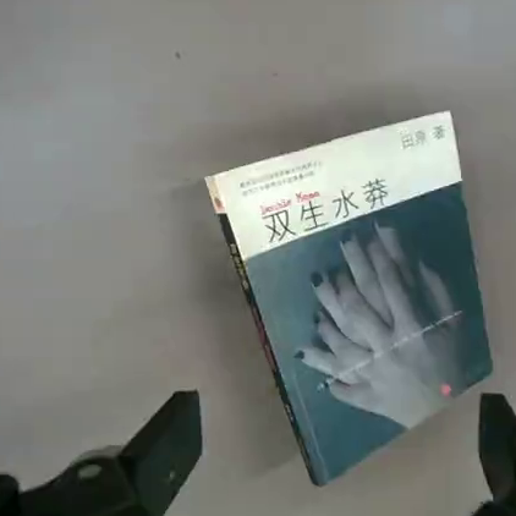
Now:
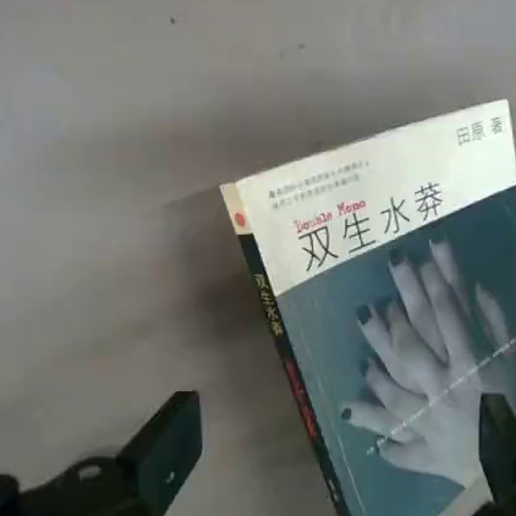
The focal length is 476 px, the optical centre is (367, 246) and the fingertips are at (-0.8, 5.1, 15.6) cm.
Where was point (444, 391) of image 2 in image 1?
[389, 348]
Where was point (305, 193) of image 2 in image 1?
[269, 185]
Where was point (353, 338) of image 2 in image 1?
[307, 296]
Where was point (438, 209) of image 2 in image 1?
[384, 200]
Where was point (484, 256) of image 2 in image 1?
[428, 239]
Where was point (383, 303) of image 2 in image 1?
[334, 271]
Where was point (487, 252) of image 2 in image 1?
[431, 236]
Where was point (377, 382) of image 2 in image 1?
[327, 333]
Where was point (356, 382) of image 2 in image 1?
[309, 331]
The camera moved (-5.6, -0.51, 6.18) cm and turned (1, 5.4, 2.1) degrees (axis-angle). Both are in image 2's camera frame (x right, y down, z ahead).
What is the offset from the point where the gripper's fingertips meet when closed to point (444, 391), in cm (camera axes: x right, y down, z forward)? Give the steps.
In image 1: (389, 348)
Lens distortion: small
Corrected for the turn = (389, 348) rotated by (-1, -5.4, -2.1) degrees = (348, 357)
Parallax in x = 348 - 444 = -96 px
Pixels from centre = 348 - 367 = -19 px
Depth = (focal length * move right - pixels from centre * move ahead) / parallax = (476 * (-5.6) - (-19) * 6.18) / (-96) = (-2665.6 - (-117.42)) / (-96) = -2548.18 / (-96) = 26.5 cm
Right of the camera = (x - centre x) * depth / focal length = (444 - 367) * 26.5 / 476 = 4.3 cm
Down from the camera = (y - centre y) * depth / focal length = (391 - 246) * 26.5 / 476 = 8.1 cm
From the fingertips = (right, down, depth) - fingertips = (4.3, 8.1, 26.5) - (-0.8, 5.1, 15.6) = (5.1, 3.0, 10.9) cm
Between the fingers? no
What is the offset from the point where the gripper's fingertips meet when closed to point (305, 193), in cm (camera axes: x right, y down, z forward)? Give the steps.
In image 1: (269, 185)
Lens distortion: small
Corrected for the turn = (269, 185) rotated by (-1, -5.4, -2.1) degrees = (219, 197)
Parallax in x = 219 - 305 = -86 px
Pixels from centre = 219 - 367 = -148 px
Depth = (focal length * move right - pixels from centre * move ahead) / parallax = (476 * (-5.6) - (-148) * 6.18) / (-86) = (-2665.6 - (-914.64)) / (-86) = -1750.96 / (-86) = 20.4 cm
Right of the camera = (x - centre x) * depth / focal length = (305 - 367) * 20.4 / 476 = -2.7 cm
Down from the camera = (y - centre y) * depth / focal length = (193 - 246) * 20.4 / 476 = -2.3 cm
From the fingertips = (right, down, depth) - fingertips = (-2.7, -2.3, 20.4) - (-0.8, 5.1, 15.6) = (-1.9, -7.4, 4.8) cm
Between the fingers? no
